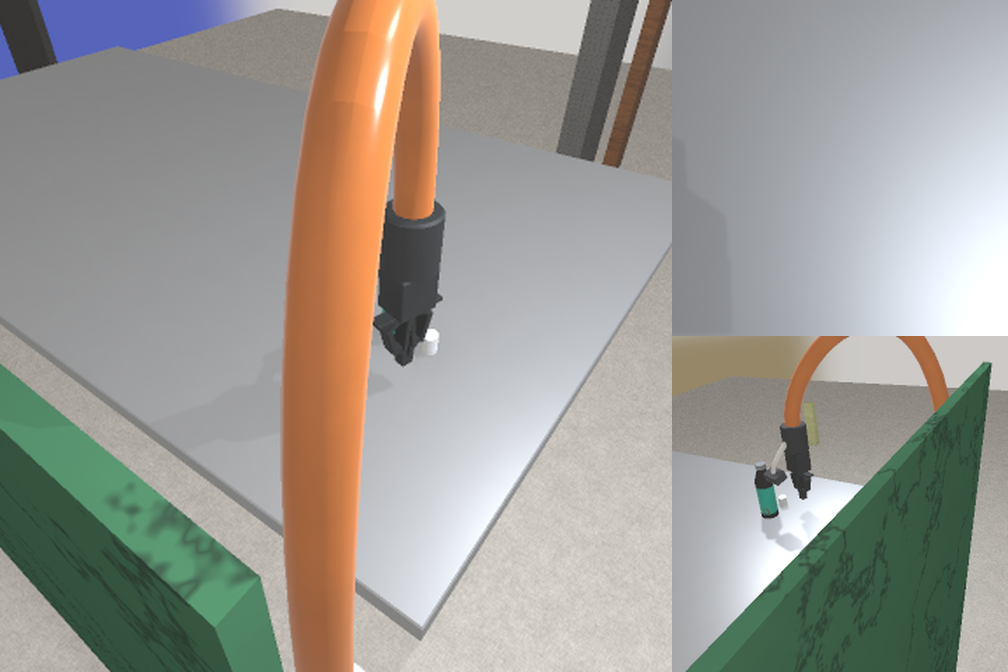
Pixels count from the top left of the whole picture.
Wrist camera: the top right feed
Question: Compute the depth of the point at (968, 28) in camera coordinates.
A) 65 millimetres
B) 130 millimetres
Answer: B

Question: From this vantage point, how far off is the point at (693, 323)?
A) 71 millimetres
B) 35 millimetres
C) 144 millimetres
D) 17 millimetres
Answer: C

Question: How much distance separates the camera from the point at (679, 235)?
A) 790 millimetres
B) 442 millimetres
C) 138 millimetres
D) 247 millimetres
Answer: C

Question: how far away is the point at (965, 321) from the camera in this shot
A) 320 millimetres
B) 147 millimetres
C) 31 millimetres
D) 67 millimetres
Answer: B

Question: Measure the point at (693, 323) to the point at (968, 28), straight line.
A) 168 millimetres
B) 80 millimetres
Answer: B

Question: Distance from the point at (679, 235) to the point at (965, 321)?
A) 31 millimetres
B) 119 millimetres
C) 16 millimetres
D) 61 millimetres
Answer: D

